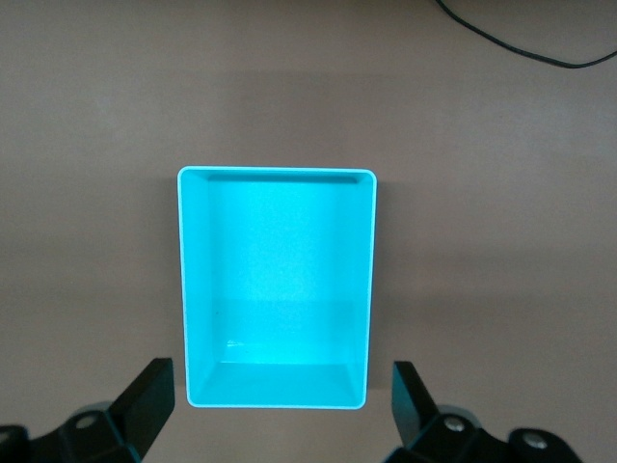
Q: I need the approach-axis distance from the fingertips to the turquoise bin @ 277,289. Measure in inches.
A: roughly 15.9 inches
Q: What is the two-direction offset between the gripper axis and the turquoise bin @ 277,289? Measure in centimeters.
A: left 3.7 centimeters, then down 7.5 centimeters
